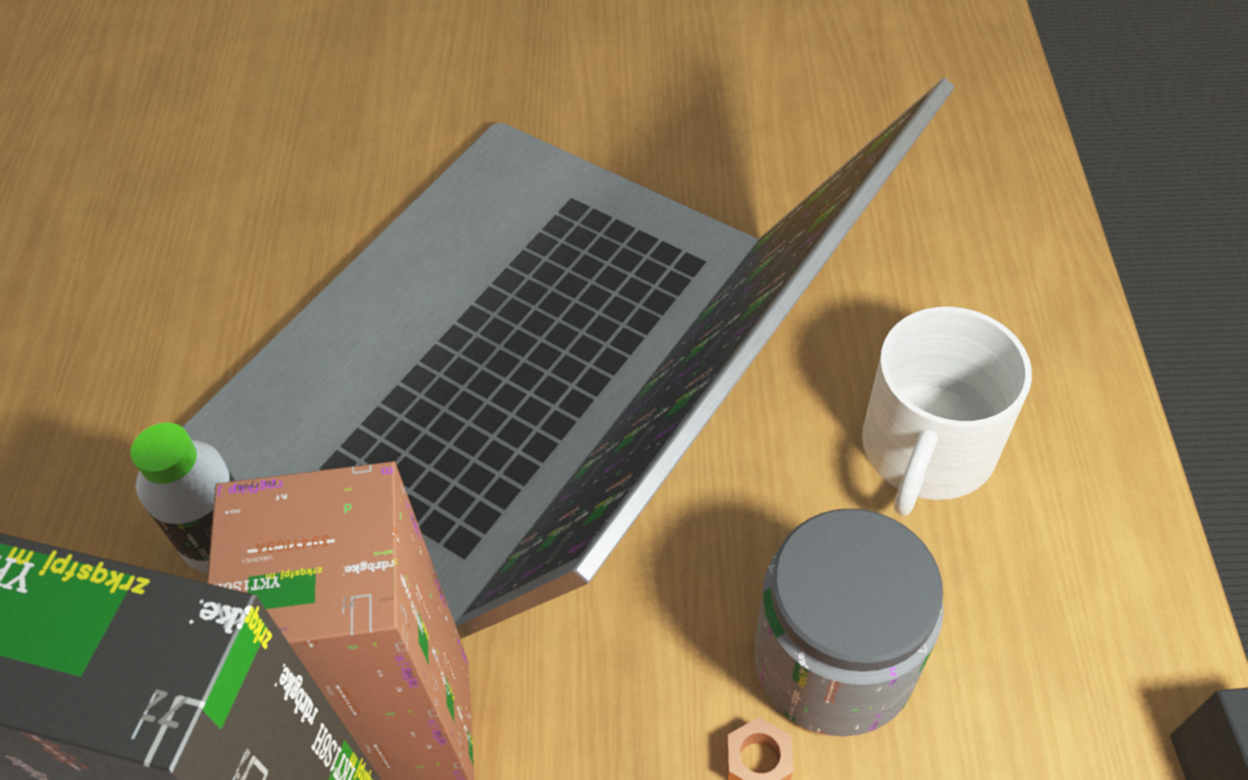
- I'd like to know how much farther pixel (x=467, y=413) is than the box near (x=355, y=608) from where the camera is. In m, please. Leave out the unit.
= 0.289
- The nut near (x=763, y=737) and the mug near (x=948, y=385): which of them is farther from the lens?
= mug
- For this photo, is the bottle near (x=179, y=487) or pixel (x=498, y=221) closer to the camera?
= bottle near (x=179, y=487)
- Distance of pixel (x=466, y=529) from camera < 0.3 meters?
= no
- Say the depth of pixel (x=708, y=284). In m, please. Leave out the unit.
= 0.780
